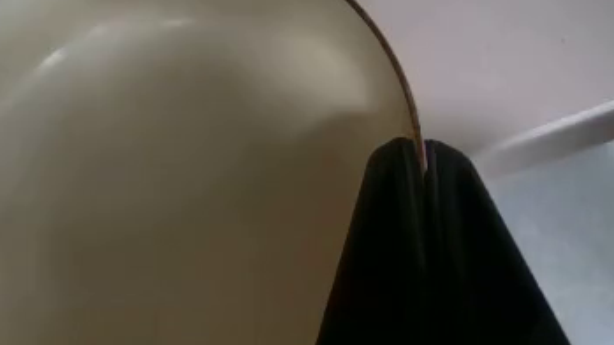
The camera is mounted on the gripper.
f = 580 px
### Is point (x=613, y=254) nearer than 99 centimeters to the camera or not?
Yep

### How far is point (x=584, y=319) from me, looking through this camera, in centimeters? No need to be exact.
53 centimeters

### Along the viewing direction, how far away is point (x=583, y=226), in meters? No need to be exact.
0.53 meters

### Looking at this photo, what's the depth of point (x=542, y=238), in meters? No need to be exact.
0.54 meters

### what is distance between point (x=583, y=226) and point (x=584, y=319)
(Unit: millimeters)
92 millimeters

